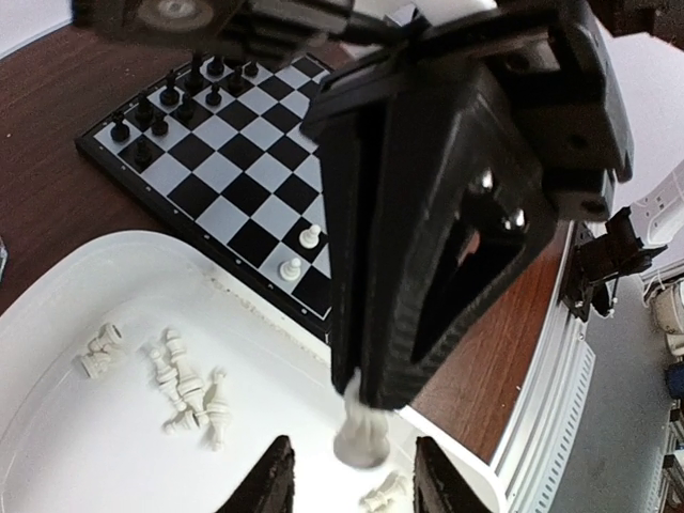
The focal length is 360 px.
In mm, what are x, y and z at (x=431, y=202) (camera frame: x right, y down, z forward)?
(16, -13, 73)

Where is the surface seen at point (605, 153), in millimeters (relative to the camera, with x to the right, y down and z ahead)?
(68, -30, 77)

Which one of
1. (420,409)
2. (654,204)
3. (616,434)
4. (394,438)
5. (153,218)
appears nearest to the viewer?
(394,438)

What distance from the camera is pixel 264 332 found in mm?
208

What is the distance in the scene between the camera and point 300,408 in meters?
0.257

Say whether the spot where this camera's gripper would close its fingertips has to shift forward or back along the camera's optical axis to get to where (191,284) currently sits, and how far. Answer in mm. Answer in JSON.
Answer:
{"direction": "forward", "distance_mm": 112}

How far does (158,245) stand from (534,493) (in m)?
0.436

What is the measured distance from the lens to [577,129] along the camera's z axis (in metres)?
0.074

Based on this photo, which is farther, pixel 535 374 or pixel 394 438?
pixel 535 374

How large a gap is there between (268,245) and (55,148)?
22.6cm

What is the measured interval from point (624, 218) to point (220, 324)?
508mm

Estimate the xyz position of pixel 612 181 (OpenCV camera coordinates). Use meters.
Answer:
(0.081, -0.027, 0.090)

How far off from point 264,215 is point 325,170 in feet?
0.644

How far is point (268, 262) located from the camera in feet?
0.905

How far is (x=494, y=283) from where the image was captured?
0.098 m

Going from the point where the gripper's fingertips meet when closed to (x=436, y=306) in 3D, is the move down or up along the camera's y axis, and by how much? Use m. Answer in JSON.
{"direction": "up", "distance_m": 0.042}

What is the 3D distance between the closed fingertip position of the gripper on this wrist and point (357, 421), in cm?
1.0

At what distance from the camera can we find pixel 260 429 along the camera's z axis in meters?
0.239

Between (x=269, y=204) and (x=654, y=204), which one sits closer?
(x=269, y=204)

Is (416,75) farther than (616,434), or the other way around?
(616,434)

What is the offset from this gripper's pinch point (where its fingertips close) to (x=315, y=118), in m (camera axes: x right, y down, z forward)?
(-0.013, -0.102, 0.019)

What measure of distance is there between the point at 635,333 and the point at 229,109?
0.747m

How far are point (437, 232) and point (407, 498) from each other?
271mm

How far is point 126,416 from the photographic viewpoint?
0.201 meters

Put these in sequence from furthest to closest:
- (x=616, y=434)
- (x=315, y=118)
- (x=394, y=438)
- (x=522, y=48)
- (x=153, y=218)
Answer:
(x=616, y=434) > (x=153, y=218) > (x=394, y=438) > (x=315, y=118) > (x=522, y=48)

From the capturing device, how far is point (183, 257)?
0.186 metres

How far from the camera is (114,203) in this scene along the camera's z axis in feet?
0.822
